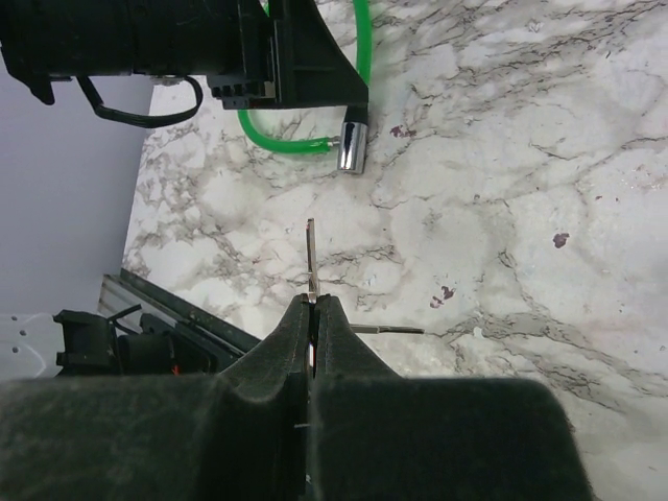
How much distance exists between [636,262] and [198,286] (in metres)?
0.443

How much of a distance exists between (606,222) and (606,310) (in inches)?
1.90

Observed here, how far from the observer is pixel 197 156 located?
0.545 m

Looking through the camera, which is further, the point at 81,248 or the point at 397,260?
the point at 81,248

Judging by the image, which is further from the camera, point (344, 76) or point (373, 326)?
point (373, 326)

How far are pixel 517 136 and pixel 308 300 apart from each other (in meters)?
0.198

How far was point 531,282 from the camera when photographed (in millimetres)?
247

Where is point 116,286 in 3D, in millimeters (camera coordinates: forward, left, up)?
(691, 376, -56)

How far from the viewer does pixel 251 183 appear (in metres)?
0.455

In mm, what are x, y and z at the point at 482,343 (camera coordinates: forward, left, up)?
(263, -94, -58)

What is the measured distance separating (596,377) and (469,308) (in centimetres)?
8.1

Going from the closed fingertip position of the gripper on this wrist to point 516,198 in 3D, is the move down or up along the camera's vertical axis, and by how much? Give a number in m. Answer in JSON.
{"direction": "up", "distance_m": 0.054}

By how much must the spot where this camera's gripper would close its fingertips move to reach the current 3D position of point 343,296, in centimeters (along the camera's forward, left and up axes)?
(19.8, -1.1, -1.7)

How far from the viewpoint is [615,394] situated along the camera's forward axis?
213 mm

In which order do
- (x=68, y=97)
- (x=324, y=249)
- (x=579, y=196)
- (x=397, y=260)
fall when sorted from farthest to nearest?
(x=68, y=97), (x=324, y=249), (x=397, y=260), (x=579, y=196)

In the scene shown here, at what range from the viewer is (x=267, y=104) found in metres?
0.259

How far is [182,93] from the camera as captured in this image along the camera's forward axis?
60.0 cm

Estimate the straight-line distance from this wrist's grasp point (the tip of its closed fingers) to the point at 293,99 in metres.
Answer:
0.157

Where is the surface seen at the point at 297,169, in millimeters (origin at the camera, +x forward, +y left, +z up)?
(404, 39, 83)

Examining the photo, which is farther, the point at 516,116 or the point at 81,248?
the point at 81,248

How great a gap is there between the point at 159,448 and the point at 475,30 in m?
0.332

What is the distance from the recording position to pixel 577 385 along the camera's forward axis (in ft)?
0.738

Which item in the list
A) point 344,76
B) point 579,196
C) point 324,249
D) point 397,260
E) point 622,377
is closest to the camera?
point 622,377

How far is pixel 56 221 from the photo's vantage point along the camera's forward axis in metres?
0.658

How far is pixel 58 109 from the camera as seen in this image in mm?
634

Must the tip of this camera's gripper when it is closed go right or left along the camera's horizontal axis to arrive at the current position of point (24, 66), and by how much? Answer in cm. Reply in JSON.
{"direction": "left", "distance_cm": 14.8}

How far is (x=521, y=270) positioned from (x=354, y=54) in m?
0.244
